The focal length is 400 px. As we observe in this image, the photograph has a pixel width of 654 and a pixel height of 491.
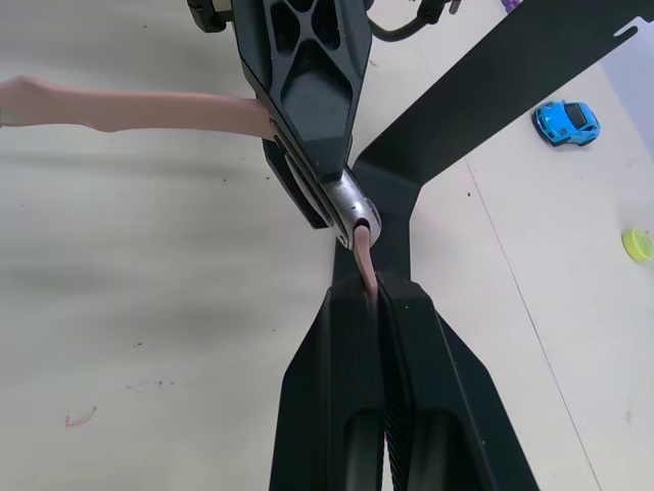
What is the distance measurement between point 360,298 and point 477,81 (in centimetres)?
14.2

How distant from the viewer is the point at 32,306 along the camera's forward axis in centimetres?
16.1

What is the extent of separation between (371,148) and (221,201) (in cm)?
9.1

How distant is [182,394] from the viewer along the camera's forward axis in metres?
0.18

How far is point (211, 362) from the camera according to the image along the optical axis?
18.7 cm

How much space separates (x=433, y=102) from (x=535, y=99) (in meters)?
0.04

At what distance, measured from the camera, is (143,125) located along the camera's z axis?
0.09 metres

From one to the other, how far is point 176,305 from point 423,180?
0.547 feet

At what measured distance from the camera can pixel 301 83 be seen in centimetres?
9.1

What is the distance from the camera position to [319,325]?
0.245ft

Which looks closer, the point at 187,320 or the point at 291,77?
the point at 291,77

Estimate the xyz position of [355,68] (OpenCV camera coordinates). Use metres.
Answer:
(0.006, -0.040, 0.090)

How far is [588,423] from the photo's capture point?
298 millimetres

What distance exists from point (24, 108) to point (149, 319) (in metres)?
0.11

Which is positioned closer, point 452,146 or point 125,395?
point 125,395

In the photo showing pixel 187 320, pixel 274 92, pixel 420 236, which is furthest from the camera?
pixel 420 236

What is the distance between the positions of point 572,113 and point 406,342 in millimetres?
463

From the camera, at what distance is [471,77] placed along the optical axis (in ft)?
0.57

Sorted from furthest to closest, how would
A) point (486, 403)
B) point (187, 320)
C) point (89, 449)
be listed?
point (187, 320) → point (89, 449) → point (486, 403)

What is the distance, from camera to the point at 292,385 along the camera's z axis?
6.5cm

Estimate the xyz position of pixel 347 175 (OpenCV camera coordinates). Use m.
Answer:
(0.005, -0.017, 0.097)

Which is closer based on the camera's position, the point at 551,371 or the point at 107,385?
the point at 107,385

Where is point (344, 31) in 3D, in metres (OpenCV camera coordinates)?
(0.004, -0.048, 0.089)
